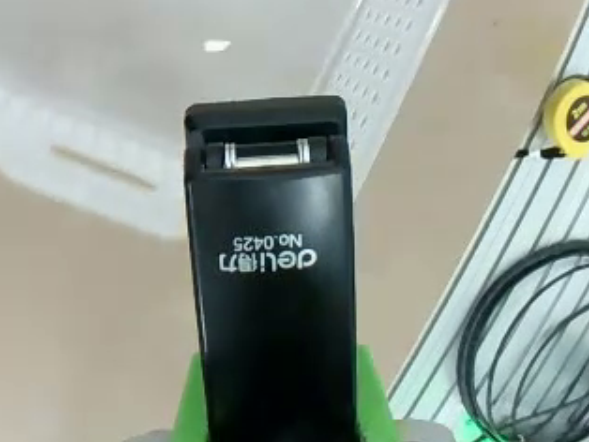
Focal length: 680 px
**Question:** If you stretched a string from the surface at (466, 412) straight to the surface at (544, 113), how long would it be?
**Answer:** approx 30.6 cm

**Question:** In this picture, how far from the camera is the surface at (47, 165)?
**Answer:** That's 26.7 cm.

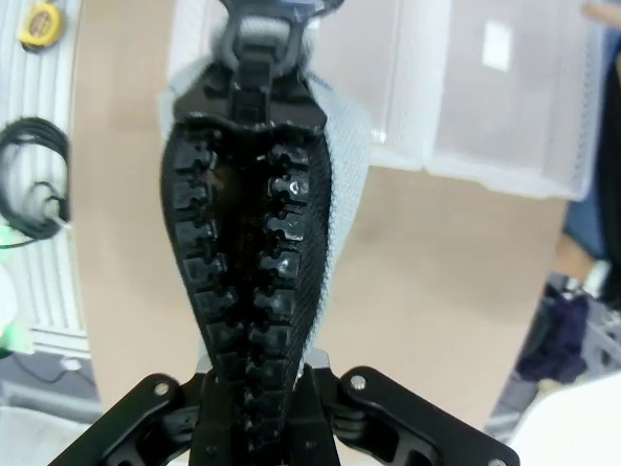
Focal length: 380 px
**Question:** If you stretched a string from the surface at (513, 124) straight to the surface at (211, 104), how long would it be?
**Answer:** approx 35.0 cm

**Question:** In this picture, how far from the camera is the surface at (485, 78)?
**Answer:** That's 33.2 cm.

